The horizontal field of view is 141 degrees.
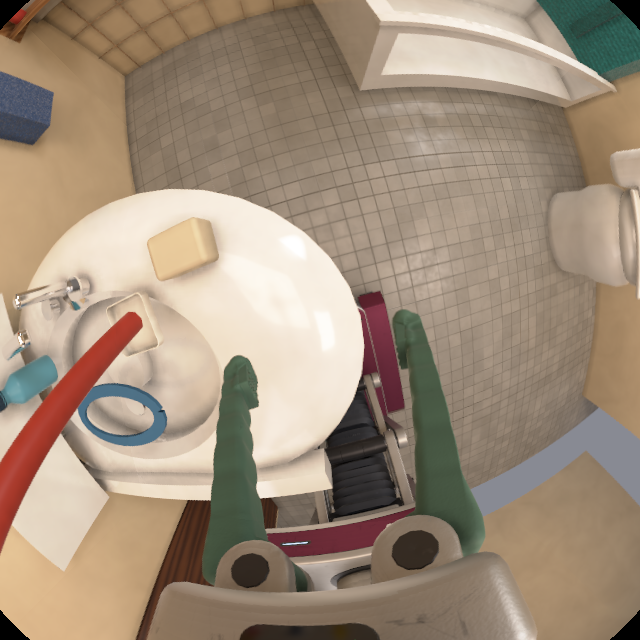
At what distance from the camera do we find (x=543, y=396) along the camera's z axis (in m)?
1.49

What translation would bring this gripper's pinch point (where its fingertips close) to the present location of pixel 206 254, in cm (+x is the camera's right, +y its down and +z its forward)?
(-13.5, -9.6, 10.7)

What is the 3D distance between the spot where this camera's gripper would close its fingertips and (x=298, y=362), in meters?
0.19

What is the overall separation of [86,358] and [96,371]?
1.1 cm

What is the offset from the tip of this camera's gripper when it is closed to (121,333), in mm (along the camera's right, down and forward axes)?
(-149, -10, -18)

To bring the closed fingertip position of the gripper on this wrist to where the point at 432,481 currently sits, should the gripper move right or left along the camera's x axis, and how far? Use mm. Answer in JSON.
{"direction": "right", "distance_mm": 26}

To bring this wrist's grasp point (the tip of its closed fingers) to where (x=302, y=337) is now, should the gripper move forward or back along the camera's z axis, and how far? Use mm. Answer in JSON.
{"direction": "forward", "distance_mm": 179}

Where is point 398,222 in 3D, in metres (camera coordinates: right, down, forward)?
(0.376, -0.468, 1.151)

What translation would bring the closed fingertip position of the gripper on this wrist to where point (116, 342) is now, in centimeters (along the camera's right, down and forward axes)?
(-14.7, -0.4, -2.6)

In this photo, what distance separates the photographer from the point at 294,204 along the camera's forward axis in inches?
44.16

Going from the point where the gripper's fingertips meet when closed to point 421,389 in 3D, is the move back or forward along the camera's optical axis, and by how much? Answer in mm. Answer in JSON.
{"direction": "back", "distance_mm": 83}

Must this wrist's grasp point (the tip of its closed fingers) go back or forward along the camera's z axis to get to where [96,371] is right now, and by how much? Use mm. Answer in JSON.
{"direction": "back", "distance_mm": 51}

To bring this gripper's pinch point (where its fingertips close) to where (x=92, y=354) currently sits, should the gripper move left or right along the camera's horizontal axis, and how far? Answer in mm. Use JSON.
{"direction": "left", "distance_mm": 149}

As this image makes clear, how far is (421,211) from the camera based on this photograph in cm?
113.5

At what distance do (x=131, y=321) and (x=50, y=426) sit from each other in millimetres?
110

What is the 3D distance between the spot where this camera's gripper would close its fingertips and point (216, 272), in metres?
0.22

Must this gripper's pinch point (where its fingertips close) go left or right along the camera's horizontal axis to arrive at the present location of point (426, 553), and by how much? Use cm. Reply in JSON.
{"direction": "right", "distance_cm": 1.9}

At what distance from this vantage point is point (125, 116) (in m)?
0.90

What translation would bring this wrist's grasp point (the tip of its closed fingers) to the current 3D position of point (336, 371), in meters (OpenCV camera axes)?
(0.023, 0.056, 0.203)
